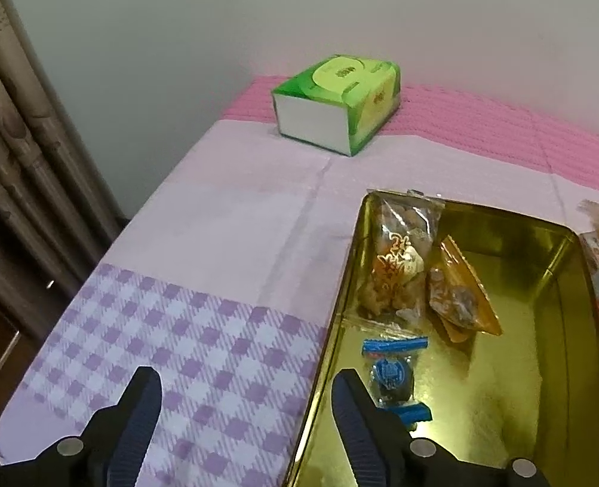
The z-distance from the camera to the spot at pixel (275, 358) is 23.2 centimetres.
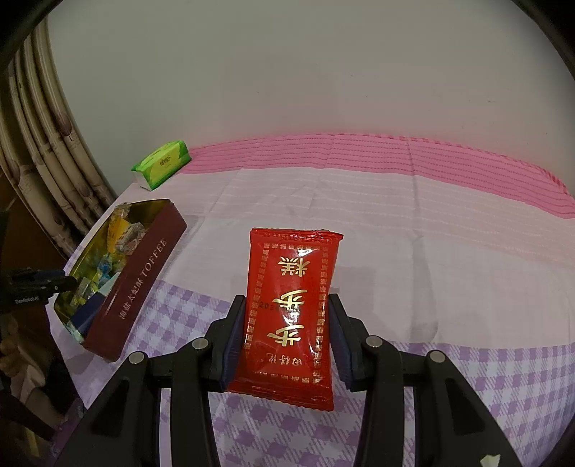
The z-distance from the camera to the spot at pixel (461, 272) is 17.2 centimetres.
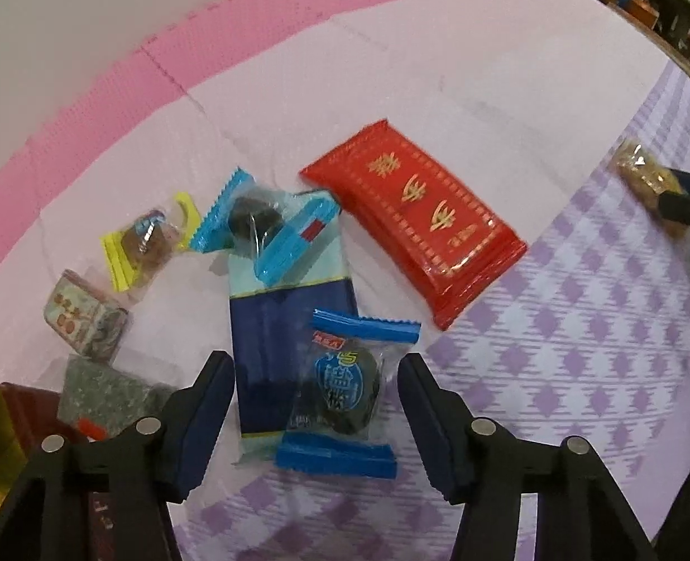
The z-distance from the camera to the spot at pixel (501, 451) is 6.9 centimetres.
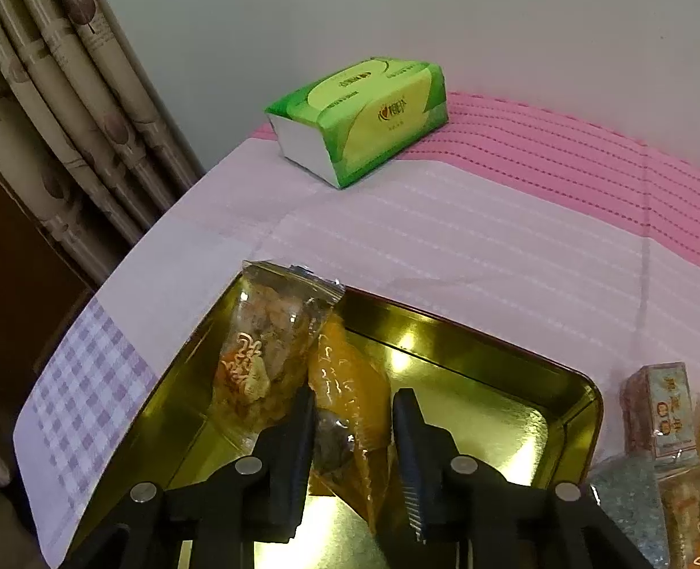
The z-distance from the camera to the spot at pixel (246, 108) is 57.8 centimetres.
